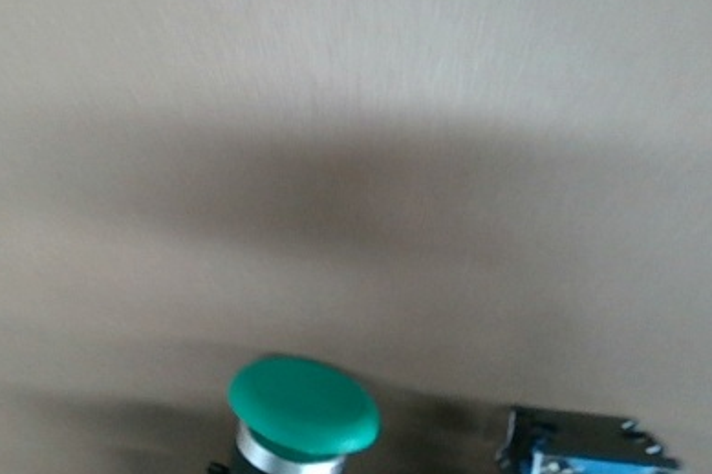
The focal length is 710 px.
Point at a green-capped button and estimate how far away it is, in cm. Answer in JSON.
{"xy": [299, 407], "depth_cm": 17.4}
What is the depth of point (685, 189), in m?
0.173
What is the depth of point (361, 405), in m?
0.179
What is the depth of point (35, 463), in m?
0.215
